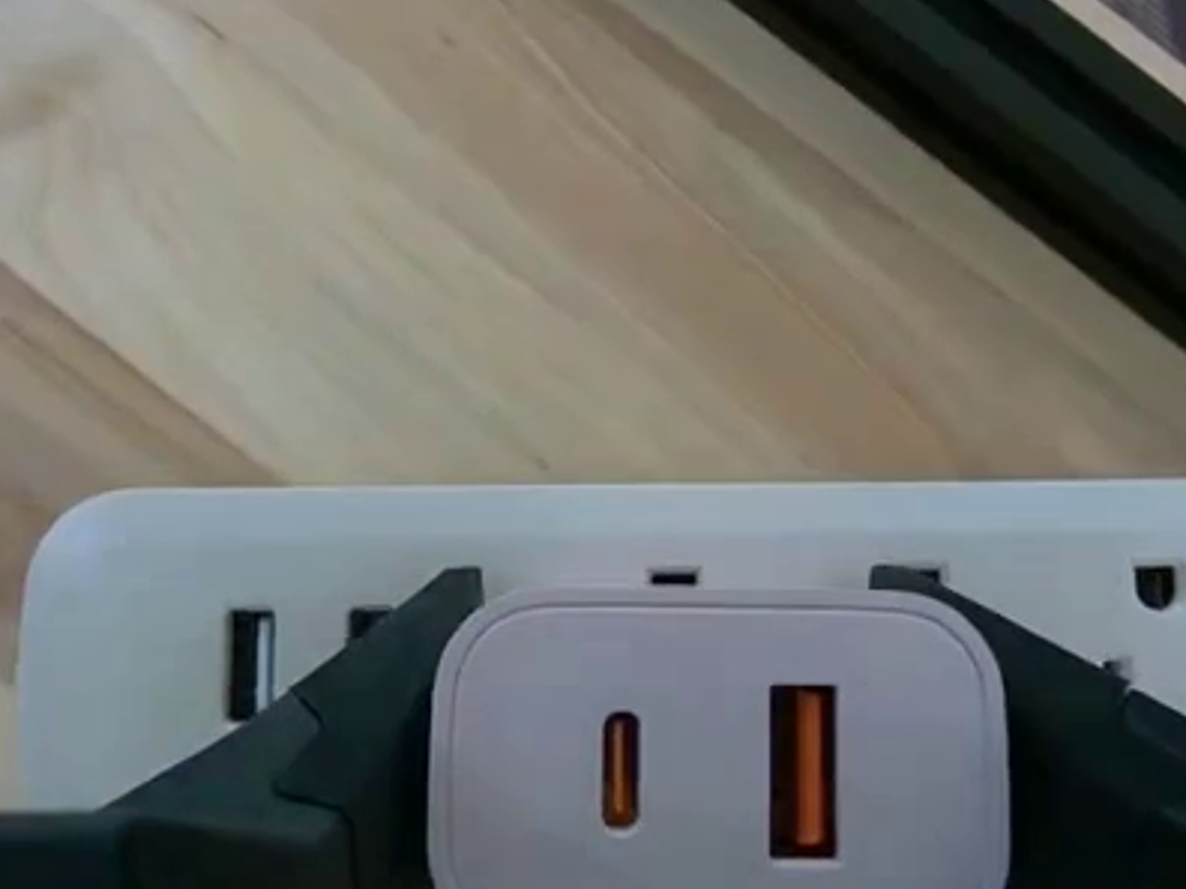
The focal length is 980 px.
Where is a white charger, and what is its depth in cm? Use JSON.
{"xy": [717, 764], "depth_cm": 7.0}
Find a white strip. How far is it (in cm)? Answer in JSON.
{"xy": [795, 534], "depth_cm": 9.8}
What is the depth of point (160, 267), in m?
0.12
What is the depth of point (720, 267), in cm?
13.0
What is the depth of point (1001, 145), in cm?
13.3
